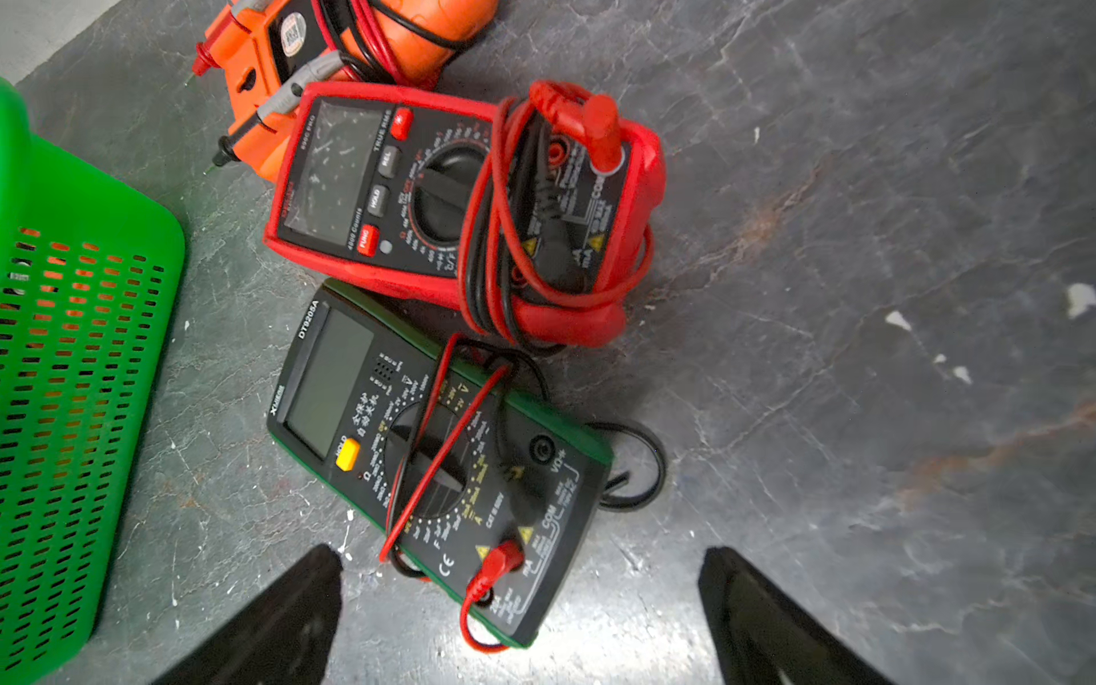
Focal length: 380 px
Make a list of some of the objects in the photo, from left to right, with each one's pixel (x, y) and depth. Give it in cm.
- orange multimeter: [267, 51], 20.6 cm
- green multimeter: [354, 378], 18.0 cm
- red multimeter: [377, 184], 15.6 cm

